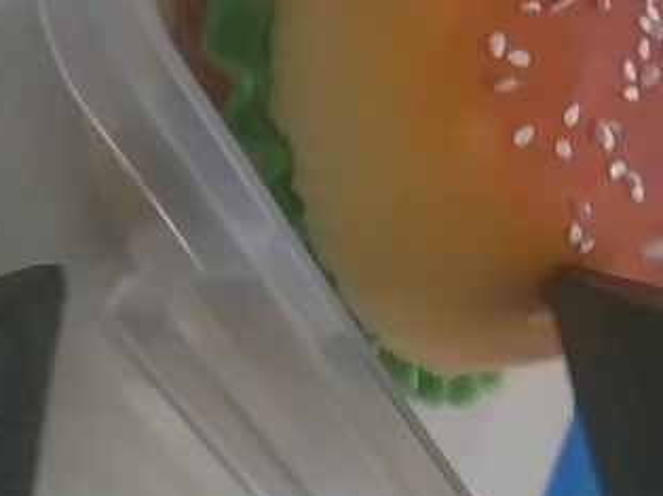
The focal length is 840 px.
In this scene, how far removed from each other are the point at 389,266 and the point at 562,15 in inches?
1.41

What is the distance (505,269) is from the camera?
0.334 ft

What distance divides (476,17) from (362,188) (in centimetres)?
2.3

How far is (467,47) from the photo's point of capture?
0.094 meters

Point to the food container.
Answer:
(214, 281)

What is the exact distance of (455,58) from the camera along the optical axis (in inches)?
3.70

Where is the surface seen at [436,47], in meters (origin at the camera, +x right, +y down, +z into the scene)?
(0.012, -0.023, 0.094)

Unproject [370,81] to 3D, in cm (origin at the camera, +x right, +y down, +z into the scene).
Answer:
(0.4, -1.9, 9.6)

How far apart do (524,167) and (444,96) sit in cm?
1.2

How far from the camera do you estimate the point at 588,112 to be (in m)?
0.099

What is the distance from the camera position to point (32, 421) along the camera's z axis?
87 millimetres

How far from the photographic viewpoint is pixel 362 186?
0.100 meters

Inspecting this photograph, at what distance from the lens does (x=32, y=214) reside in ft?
0.385

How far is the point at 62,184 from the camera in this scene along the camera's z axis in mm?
120
